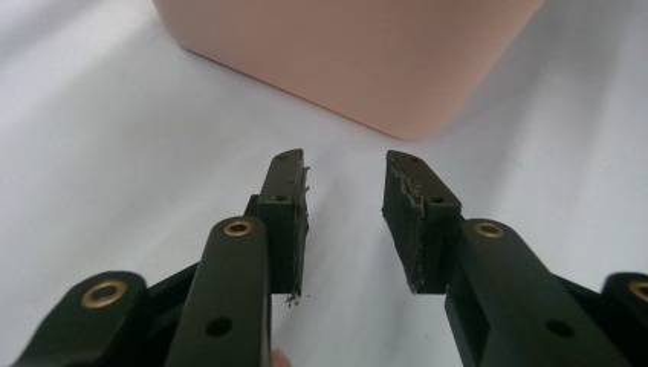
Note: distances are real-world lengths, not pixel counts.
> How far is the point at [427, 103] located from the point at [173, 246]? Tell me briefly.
0.111 metres
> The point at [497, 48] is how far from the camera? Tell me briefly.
It's roughly 0.103 metres from the lens.
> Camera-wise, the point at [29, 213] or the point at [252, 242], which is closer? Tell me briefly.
Should be the point at [252, 242].
